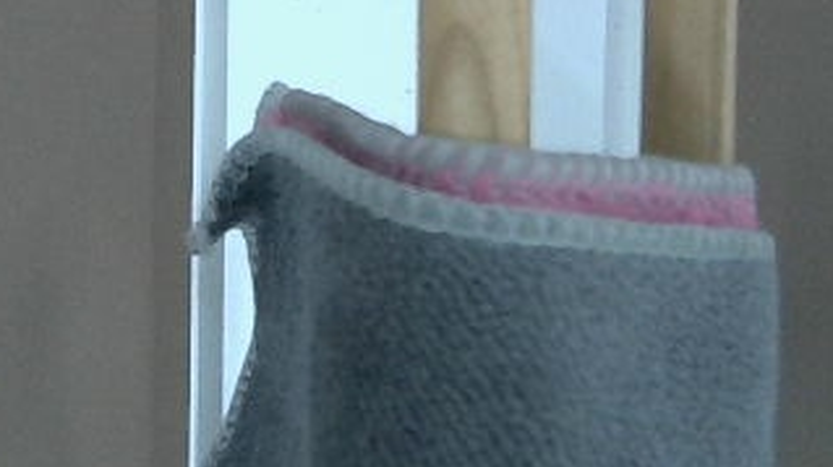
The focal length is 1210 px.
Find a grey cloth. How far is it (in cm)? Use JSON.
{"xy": [492, 460], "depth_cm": 14.8}
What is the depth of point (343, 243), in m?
0.156
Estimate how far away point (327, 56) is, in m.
0.281
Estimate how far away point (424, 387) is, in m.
0.150
